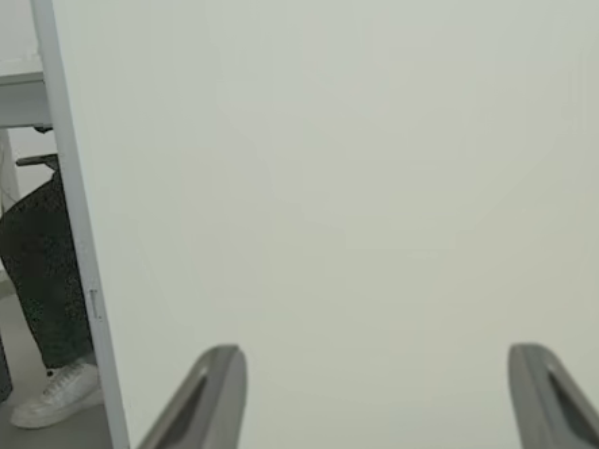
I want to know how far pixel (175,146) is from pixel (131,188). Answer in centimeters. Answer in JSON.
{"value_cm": 7}

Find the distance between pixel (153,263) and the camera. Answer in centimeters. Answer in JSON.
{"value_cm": 76}

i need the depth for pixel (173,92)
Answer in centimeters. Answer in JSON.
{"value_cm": 71}

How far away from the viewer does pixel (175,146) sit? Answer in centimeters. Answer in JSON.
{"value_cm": 72}

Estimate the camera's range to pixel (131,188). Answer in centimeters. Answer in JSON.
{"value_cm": 75}

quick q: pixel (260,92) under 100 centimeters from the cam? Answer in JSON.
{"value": true}

